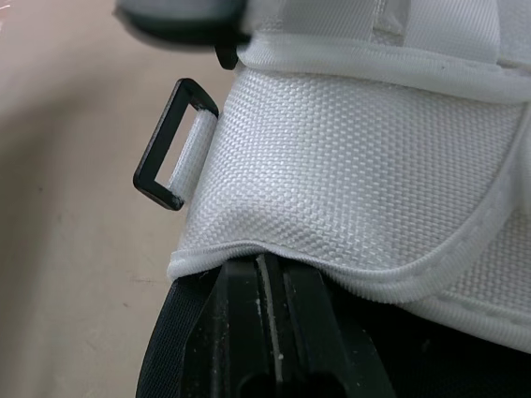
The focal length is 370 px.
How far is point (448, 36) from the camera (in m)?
0.082
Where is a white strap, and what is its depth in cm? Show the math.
Location: (188, 169)
Edges: (177, 195), (211, 112)
Size in the image = √((211 - 177)² + (195 - 112)²) = 90 px
Actual size ≈ 2.6 cm
Distance = focal length × actual size / size in the image = 370 × 2.6 / 90 = 10.7 cm
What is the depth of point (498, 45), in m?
0.084
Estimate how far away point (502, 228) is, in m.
0.073
